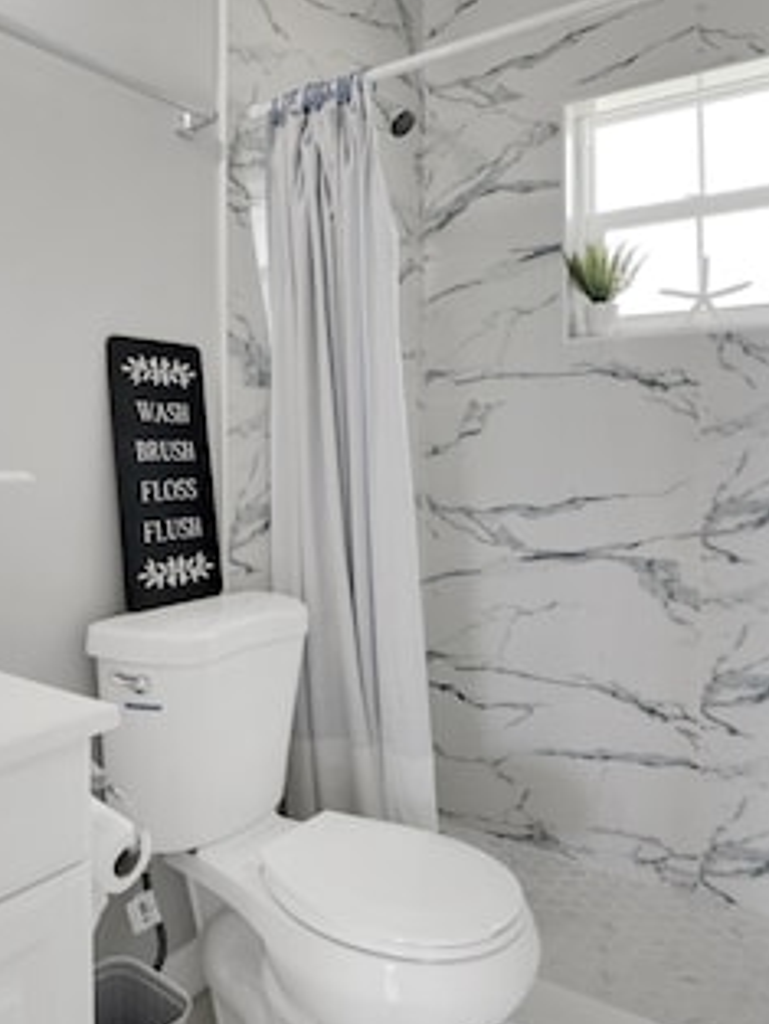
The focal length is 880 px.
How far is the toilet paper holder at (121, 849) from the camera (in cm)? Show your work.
Edges: (95, 794), (101, 915)
Actual size ~ 15.3 cm
Size in the image = sqrt((101 - 95)**2 + (915 - 794)**2) = 121 px
Depth = focal length * actual size / size in the image = 880 * 15.3 / 121 = 111.3 cm
